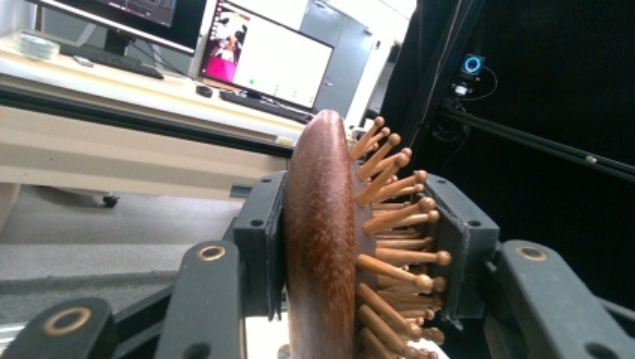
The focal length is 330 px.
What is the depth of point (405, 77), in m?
1.287
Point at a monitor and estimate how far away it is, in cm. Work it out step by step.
Position in the image: (262, 57)
Endpoints: (209, 37), (324, 74)
Size in pixels = √((324 - 209)² + (74 - 37)²) = 121 px
True size ≈ 61.1 cm
Depth = focal length × true size / size in pixels = 330 × 61.1 / 121 = 166.6 cm
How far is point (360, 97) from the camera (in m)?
4.905
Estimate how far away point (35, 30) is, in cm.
138.6
